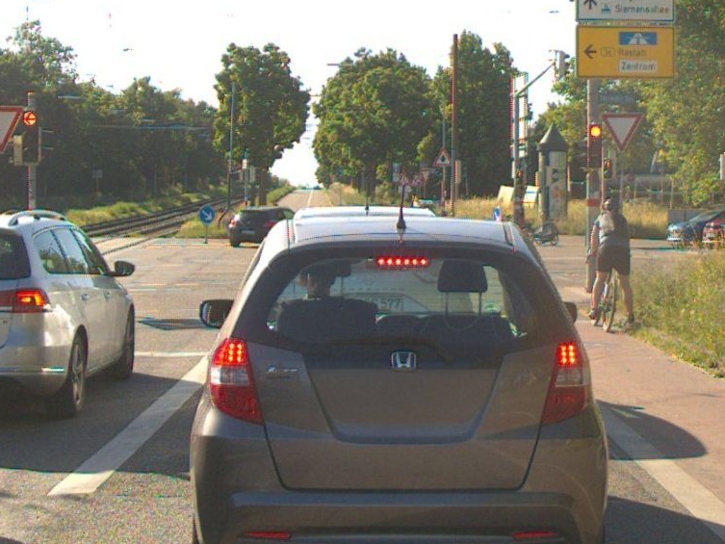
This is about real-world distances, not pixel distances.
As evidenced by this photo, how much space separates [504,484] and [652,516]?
2.55 metres

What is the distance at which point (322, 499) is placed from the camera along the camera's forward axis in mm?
5796

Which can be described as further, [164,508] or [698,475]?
[698,475]

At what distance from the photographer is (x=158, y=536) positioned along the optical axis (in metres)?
7.49

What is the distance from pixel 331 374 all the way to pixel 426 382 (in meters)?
0.38

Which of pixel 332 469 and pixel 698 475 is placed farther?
pixel 698 475

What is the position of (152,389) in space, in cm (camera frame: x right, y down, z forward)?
(-185, 98, 1386)

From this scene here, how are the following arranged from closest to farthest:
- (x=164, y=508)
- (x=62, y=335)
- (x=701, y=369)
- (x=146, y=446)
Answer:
(x=164, y=508)
(x=146, y=446)
(x=62, y=335)
(x=701, y=369)

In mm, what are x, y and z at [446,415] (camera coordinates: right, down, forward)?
(318, 514, 5873)

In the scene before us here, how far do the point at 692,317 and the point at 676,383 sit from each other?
131 inches

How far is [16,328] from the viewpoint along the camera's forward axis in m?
11.1

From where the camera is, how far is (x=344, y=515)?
19.1 feet

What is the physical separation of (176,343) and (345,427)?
13150 millimetres

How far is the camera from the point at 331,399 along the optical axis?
5.86 metres

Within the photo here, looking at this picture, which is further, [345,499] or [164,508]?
[164,508]

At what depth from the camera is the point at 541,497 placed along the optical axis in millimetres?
5862

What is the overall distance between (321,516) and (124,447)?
15.3ft

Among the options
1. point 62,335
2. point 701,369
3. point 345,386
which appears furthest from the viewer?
point 701,369

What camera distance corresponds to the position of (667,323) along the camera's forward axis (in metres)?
19.3

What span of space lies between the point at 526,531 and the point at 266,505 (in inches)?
38.4

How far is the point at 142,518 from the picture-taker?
7987mm

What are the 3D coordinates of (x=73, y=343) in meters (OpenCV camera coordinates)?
(-2.12, 0.50, 11.56)

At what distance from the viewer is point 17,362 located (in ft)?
36.2
